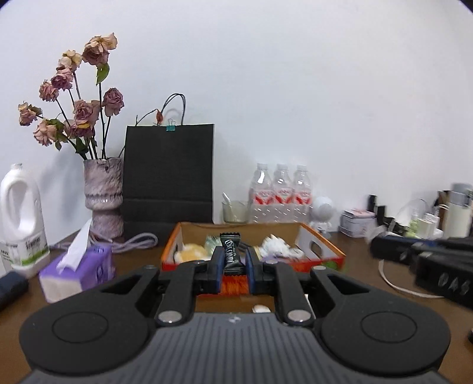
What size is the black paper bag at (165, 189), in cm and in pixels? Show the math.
True size ≈ 31.0 cm
Opposite edges: (165, 242), (167, 126)
Size in pixels = √((167 − 165)² + (242 − 126)²) = 116 px
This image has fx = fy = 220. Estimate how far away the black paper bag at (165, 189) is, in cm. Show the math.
Depth = focal length × true size ÷ size in pixels = 220 × 31.0 ÷ 116 = 58.8 cm
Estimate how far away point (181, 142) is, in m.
0.551
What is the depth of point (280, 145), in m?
0.669
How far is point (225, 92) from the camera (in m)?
0.629
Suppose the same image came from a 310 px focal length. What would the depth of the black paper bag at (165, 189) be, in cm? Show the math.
Depth = focal length × true size ÷ size in pixels = 310 × 31.0 ÷ 116 = 82.8 cm
